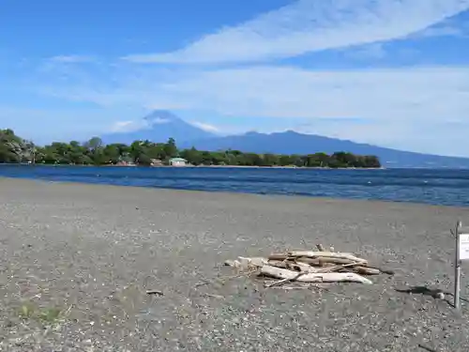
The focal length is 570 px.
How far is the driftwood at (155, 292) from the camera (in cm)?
830.5
